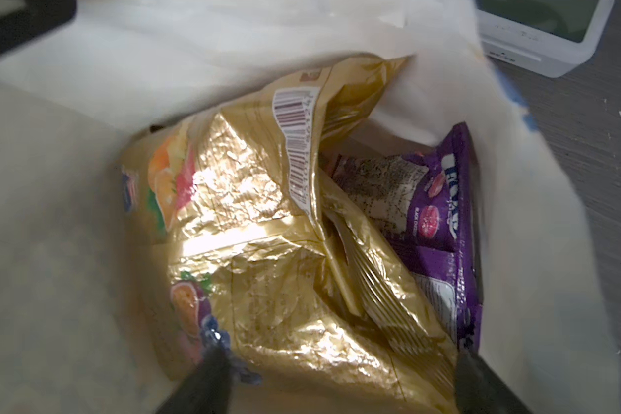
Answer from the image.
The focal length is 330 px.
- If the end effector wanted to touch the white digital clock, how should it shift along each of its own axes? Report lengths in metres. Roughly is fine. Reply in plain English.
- For the tool tip to get to the white digital clock, move it 0.18 meters right, 0.08 meters up and 0.28 meters forward.
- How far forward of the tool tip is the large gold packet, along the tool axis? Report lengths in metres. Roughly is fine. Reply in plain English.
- Measured along the approach axis, the fingertips are short of the large gold packet by 0.06 meters.
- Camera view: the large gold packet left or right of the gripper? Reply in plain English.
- For alignment with the large gold packet, the direction of travel is left.
